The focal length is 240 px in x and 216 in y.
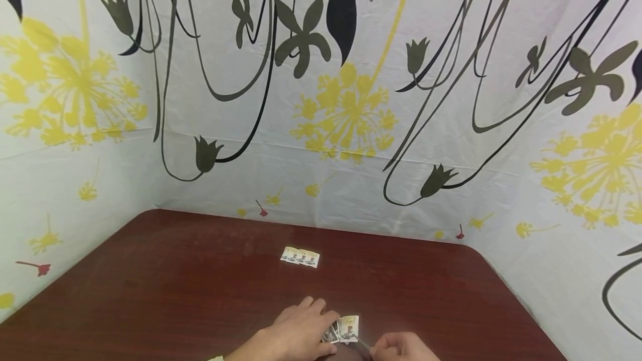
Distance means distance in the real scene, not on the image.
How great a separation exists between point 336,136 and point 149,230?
550 mm

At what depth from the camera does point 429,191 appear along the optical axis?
651 mm

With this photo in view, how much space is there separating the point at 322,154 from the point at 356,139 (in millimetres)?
90

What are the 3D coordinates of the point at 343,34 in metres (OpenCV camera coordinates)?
(0.054, -0.312, 0.461)

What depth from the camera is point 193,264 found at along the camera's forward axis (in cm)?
54.3

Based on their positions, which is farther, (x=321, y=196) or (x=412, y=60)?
(x=321, y=196)

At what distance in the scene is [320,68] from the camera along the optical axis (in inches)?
19.41

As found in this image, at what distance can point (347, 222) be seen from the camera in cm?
71.3

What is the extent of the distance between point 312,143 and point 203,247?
39.1cm

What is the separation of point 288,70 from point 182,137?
314mm

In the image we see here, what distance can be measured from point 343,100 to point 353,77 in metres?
0.057

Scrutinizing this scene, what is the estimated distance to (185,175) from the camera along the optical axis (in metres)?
0.631

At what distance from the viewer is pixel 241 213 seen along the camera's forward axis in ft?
2.321

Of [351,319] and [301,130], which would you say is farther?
[301,130]

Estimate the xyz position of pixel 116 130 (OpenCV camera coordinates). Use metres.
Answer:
(-0.447, -0.124, 0.538)

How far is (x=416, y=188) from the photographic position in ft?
2.116

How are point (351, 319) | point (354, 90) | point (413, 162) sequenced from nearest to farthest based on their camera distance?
point (351, 319), point (354, 90), point (413, 162)

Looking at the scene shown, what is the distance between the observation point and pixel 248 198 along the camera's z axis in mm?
674

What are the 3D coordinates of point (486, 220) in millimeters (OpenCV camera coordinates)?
(490, 131, 687)

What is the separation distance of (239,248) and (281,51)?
1.672 feet

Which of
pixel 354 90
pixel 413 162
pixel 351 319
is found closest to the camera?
pixel 351 319

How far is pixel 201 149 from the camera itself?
1.936ft

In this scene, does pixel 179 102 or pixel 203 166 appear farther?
pixel 203 166
